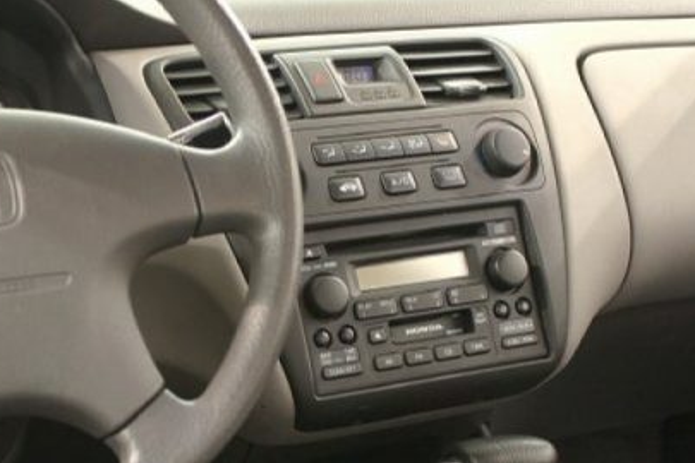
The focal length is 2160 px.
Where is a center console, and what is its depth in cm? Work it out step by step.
Position in the image: (417, 230)
Edges: (407, 48), (431, 408)
Span in the image = √((431 - 407)² + (408 - 48)²) = 361 px
True span ≈ 24.7 cm
Distance from the camera = focal length × true span / span in the image = 2160 × 24.7 / 361 = 147.8 cm
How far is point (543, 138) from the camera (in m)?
1.54
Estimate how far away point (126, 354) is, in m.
1.21
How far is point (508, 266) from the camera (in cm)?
148.0
